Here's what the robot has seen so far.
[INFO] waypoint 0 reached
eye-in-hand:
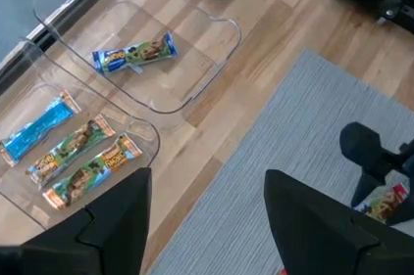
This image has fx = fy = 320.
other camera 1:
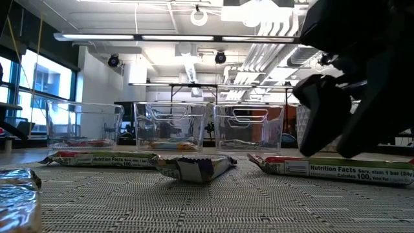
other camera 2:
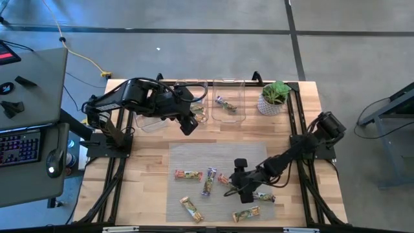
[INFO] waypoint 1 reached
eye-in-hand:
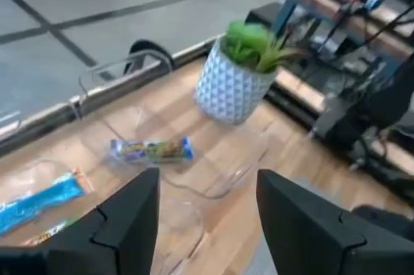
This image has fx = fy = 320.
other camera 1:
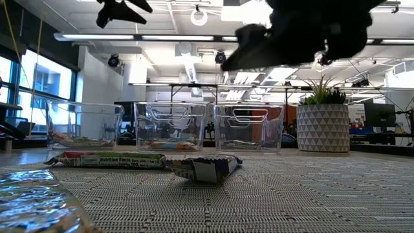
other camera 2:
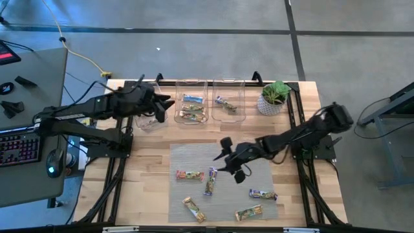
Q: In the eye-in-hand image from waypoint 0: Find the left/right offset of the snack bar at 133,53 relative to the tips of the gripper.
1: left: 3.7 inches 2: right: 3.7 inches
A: 1: left: 3.7 inches
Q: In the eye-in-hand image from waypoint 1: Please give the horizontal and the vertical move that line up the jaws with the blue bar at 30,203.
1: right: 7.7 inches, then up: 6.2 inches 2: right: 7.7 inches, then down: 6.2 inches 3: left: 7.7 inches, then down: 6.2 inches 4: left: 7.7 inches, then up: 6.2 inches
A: 3: left: 7.7 inches, then down: 6.2 inches
